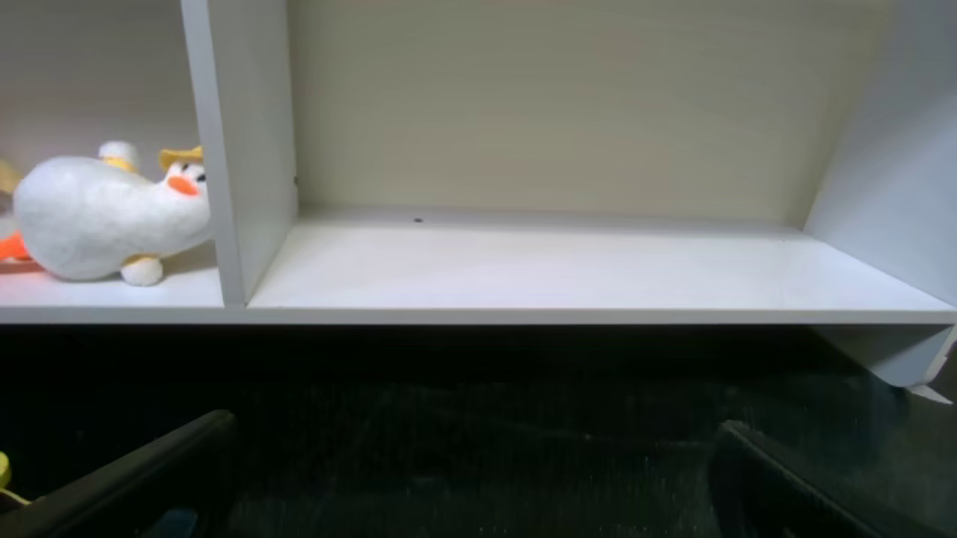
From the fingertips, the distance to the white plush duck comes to 300 mm.
